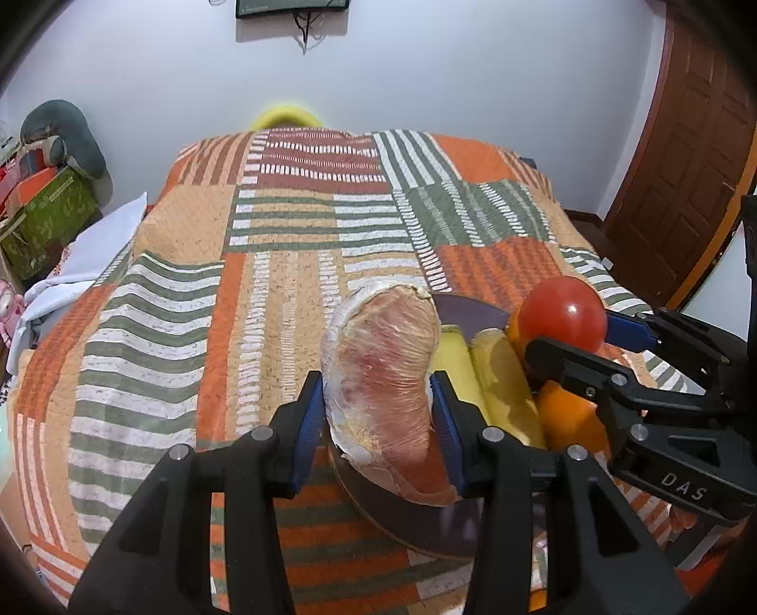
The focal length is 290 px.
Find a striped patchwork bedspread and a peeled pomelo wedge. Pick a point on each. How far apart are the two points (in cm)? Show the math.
Striped patchwork bedspread: at (201, 327), depth ~ 19.6 cm
Peeled pomelo wedge: at (379, 342), depth ~ 10.0 cm
Difference in the image plane ~ 13.9 cm
Depth difference = 19.6 - 10.0 = 9.6 cm
Total distance = sqrt(difference in the image plane**2 + depth difference**2) = sqrt(13.9**2 + 9.6**2) = 16.9 cm
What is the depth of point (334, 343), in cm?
10.4
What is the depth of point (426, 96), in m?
0.962
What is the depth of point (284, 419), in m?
0.084
